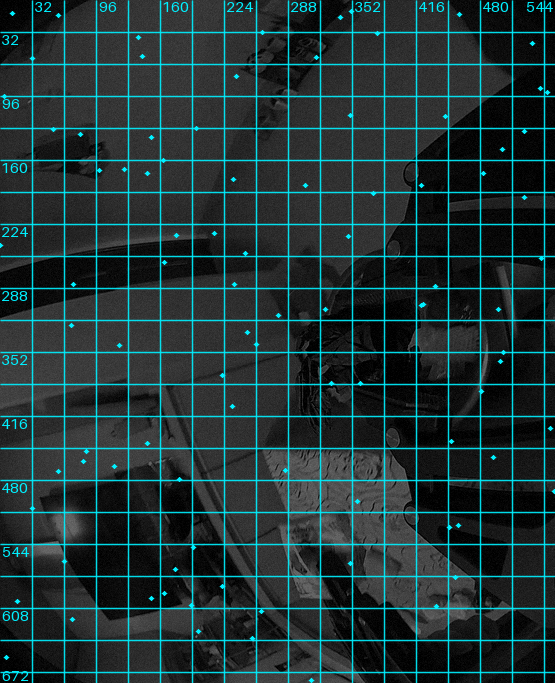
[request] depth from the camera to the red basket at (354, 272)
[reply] It's about 27.6 cm away.
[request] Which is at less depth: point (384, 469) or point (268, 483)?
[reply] Closer: point (384, 469)
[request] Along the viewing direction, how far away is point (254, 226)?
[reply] I'd say 156.7 cm.
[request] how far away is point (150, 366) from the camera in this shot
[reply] Somewhere near 75.2 cm.
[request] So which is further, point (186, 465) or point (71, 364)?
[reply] It would be point (186, 465).
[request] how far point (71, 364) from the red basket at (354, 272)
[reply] About 81.4 cm, straight-line.
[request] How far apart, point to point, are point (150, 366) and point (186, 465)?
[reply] Around 45.5 cm, point to point.
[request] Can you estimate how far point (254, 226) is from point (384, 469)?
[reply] Around 160.3 cm.
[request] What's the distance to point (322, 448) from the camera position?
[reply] The camera is 38.0 cm from point (322, 448).
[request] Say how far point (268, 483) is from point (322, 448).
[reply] ~78.3 cm
